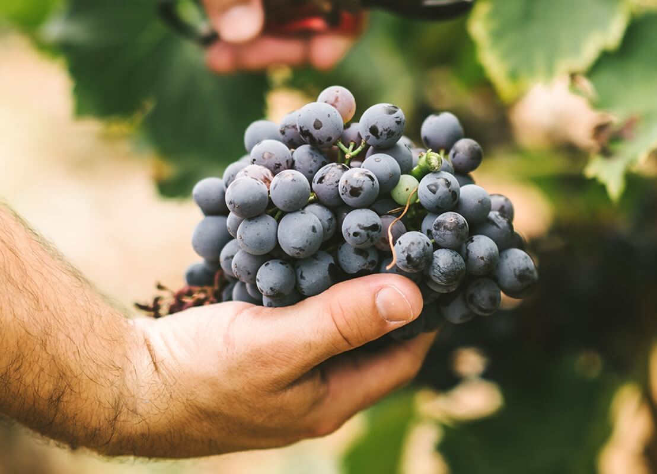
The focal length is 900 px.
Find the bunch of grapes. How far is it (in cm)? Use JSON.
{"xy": [359, 214], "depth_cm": 32.3}
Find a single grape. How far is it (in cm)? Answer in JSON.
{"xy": [300, 234], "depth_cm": 31.9}
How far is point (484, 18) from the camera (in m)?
0.463
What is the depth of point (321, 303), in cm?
33.9
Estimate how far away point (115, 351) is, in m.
0.369
